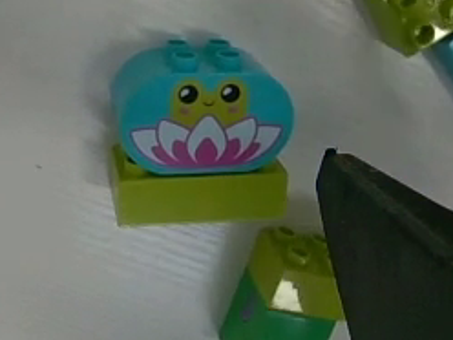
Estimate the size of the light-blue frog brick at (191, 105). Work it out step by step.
Physical size ≈ 6.3 cm
Edge pixels: (114, 109), (291, 101)
Size in pixels = √((291 − 114)² + (109 − 101)²) = 177 px
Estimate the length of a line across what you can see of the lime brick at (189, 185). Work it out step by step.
Physical size ≈ 6.4 cm
Edge pixels: (112, 185), (285, 185)
Size in pixels = 285 − 112 = 173 px
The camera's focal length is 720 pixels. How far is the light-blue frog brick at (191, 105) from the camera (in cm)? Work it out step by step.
Depth = focal length × physical size ÷ size in pixels = 720 × 6.3 ÷ 177 = 25.6 cm
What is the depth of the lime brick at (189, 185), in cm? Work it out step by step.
Depth = focal length × physical size ÷ size in pixels = 720 × 6.4 ÷ 173 = 26.6 cm
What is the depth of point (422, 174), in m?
0.309
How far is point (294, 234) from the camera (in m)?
0.302
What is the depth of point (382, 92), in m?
0.293
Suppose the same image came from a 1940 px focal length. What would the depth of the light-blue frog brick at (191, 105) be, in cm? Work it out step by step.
Depth = focal length × physical size ÷ size in pixels = 1940 × 6.3 ÷ 177 = 69.1 cm
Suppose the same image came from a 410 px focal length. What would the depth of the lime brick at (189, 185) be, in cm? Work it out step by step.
Depth = focal length × physical size ÷ size in pixels = 410 × 6.4 ÷ 173 = 15.2 cm
